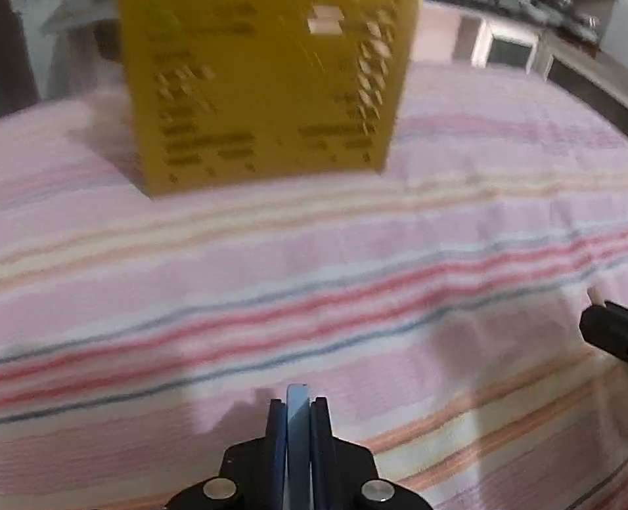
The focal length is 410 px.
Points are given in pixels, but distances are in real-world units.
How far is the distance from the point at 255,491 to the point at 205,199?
182 millimetres

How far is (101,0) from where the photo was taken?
756 millimetres

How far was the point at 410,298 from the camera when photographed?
187 millimetres

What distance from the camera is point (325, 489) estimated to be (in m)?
0.074

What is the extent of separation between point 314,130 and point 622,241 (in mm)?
243

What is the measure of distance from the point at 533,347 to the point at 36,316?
24.1 cm

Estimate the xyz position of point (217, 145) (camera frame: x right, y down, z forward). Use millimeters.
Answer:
(-53, -62, 217)

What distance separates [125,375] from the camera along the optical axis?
0.146 metres

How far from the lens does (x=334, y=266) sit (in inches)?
7.72

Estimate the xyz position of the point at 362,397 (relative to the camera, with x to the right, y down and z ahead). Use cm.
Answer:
(2.0, 5.5, 15.1)

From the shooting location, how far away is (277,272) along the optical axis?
0.623 ft

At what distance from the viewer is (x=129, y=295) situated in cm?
17.3

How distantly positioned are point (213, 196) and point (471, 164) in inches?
7.22

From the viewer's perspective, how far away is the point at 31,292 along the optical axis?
0.547 feet

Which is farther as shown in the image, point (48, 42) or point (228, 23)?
point (48, 42)

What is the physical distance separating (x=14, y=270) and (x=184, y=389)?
12.3cm

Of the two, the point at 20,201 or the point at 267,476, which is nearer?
the point at 267,476

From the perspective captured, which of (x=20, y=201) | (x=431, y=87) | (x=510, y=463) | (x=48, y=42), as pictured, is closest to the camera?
(x=510, y=463)

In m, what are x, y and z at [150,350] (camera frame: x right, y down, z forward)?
(-0.068, 0.038, 0.155)

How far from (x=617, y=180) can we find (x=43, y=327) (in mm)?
470

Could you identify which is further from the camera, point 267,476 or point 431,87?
point 431,87

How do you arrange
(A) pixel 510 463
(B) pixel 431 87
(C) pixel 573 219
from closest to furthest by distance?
(A) pixel 510 463, (C) pixel 573 219, (B) pixel 431 87

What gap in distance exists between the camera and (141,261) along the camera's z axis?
0.614ft
